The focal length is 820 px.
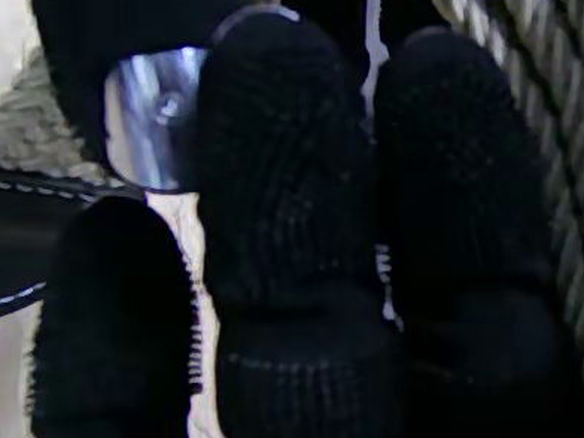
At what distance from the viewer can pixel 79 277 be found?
0.349ft

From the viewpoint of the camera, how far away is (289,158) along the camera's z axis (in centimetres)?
8.2

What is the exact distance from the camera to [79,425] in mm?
105

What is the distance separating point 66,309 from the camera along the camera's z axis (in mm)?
107

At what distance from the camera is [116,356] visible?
10.4cm

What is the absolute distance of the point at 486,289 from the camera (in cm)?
8.8

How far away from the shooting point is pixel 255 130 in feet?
0.272

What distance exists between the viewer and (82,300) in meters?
0.106

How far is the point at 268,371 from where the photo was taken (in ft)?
0.280

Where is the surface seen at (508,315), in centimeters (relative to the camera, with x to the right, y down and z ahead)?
(2.4, 1.1, 8.8)

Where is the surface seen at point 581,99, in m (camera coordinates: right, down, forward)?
(0.035, -0.015, 0.095)
